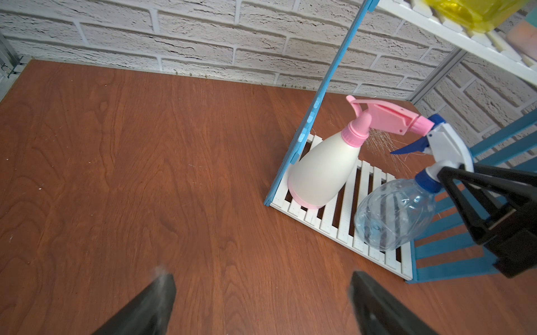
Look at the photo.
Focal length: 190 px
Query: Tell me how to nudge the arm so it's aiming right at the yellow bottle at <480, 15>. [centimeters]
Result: right 21.1; up 13.4
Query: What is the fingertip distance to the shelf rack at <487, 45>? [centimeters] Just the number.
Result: 28.0
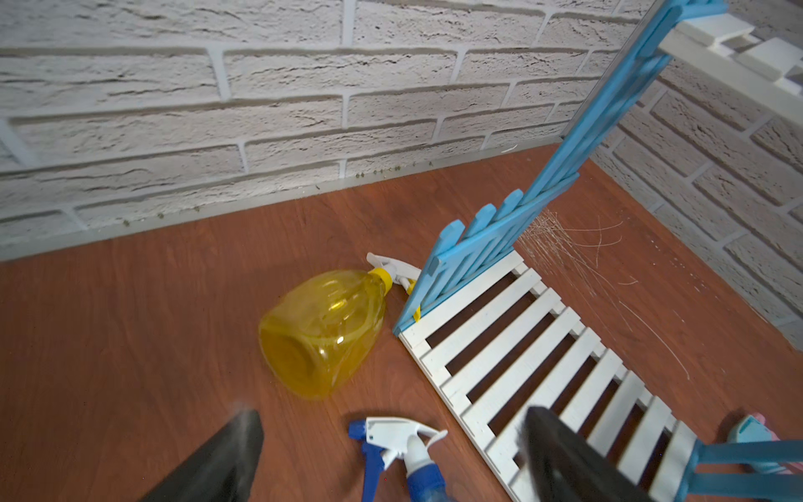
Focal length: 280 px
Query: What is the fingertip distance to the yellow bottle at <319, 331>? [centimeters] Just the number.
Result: 14.4
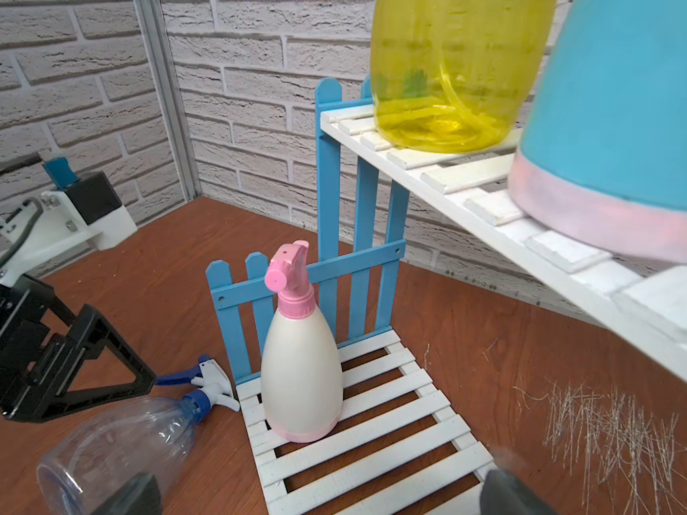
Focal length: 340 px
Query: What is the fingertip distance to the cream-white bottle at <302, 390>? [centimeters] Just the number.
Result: 22.4
